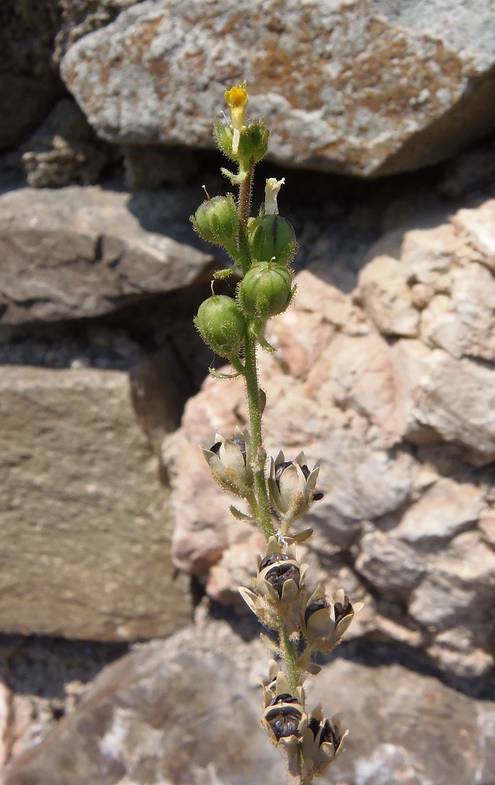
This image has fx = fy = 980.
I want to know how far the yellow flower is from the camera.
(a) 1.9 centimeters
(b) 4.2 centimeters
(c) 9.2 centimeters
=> (c) 9.2 centimeters
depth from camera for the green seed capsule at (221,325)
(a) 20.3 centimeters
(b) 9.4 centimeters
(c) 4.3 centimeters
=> (b) 9.4 centimeters
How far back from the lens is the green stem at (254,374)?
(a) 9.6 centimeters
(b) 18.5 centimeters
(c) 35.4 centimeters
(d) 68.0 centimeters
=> (a) 9.6 centimeters
